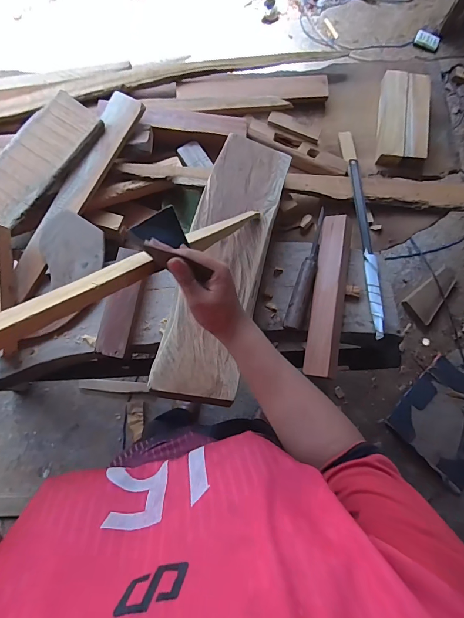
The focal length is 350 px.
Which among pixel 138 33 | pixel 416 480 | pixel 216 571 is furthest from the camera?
pixel 138 33

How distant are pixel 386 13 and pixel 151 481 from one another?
2.185 m

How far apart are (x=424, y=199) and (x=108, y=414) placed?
3.912ft

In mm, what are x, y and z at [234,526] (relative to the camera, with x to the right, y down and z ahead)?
(1, 136, 217)

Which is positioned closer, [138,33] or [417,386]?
[417,386]

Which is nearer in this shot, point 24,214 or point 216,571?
point 216,571

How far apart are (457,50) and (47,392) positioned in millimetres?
2340

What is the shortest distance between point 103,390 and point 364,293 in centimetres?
101.4

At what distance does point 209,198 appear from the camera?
58.2 centimetres

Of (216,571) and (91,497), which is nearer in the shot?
(216,571)

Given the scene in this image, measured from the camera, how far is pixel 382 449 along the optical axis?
129.6 centimetres

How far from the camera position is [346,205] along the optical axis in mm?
680

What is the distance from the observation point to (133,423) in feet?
4.171

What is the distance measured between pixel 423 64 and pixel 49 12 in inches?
72.89

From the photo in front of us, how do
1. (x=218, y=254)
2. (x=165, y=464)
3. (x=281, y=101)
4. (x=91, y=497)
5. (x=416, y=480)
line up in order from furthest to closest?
(x=416, y=480) → (x=281, y=101) → (x=218, y=254) → (x=165, y=464) → (x=91, y=497)

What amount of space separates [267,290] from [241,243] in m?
0.101

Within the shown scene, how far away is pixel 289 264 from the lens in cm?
63.2

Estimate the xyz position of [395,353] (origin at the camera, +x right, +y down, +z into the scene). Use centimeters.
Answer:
(31.1, 8.5, 65.9)

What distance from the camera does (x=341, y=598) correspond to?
176 millimetres

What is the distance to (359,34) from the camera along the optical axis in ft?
5.313

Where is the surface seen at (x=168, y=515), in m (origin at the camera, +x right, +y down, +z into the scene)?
(-0.044, 0.142, 0.238)

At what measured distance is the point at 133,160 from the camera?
2.190ft

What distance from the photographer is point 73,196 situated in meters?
0.616
